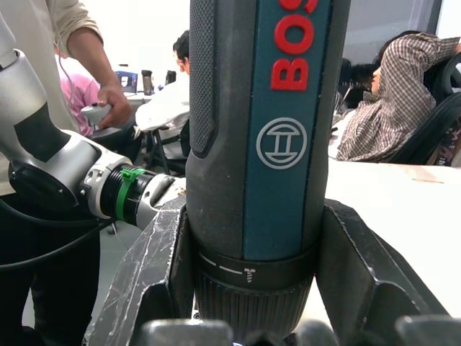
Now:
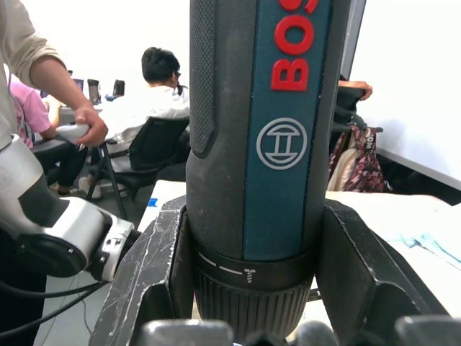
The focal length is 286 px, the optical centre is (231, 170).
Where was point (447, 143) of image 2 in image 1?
out of view
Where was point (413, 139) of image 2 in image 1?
out of view
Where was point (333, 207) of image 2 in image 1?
on the gripper
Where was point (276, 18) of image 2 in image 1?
on the gripper
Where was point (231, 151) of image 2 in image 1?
moved
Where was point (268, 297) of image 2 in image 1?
on the gripper
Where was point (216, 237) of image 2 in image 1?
on the gripper
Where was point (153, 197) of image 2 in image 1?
hidden
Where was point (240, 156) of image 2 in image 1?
moved
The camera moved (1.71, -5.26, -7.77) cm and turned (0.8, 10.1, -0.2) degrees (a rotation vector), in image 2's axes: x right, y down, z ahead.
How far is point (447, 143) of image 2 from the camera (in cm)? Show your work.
Match in image 1: out of view, so can't triangulate
Depth by eye ≈ 89.5 cm
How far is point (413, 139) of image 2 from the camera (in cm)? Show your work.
Match in image 1: out of view, so can't triangulate
Depth by eye ≈ 101.4 cm
